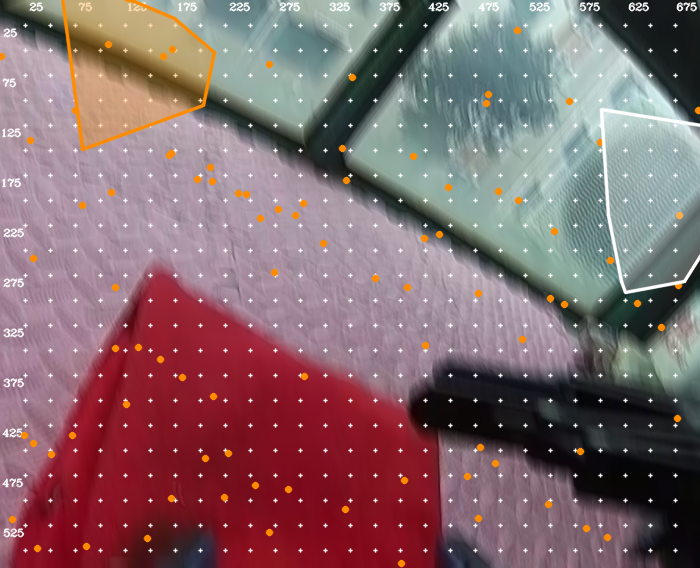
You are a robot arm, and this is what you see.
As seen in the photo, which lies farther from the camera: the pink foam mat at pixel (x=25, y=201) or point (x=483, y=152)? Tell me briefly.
Probably point (x=483, y=152).
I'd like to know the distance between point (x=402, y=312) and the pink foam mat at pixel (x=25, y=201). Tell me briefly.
Best guess: 34.3 centimetres.
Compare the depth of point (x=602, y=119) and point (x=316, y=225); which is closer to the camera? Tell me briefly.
It's point (x=316, y=225).
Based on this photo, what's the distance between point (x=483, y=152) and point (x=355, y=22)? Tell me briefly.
It's about 26.2 centimetres.
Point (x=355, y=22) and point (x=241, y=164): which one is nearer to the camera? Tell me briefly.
That would be point (x=241, y=164).
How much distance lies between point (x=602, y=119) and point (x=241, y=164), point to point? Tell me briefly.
The distance is about 55.7 centimetres.
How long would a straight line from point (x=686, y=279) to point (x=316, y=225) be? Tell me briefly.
My estimate is 73.7 centimetres.
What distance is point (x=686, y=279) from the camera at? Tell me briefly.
It's 101.6 centimetres away.
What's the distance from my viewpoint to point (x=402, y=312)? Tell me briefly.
Roughly 58.2 centimetres from the viewpoint.
